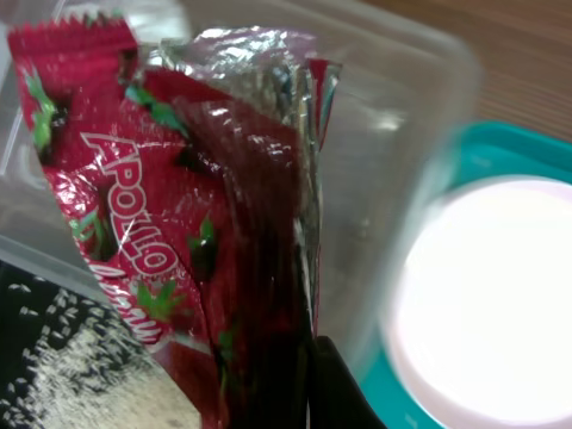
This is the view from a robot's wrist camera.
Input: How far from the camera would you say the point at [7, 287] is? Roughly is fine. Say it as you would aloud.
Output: Three hundred twenty-seven millimetres.
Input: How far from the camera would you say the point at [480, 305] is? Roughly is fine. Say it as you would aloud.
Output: Two hundred seventy-one millimetres.
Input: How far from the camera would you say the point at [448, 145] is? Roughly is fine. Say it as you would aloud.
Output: Two hundred seventy-seven millimetres.
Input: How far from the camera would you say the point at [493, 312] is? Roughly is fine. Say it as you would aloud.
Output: Two hundred seventy millimetres.
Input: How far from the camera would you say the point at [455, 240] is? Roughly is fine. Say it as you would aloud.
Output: Two hundred sixty-nine millimetres.
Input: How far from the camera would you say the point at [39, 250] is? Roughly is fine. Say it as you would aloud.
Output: Three hundred eighteen millimetres.
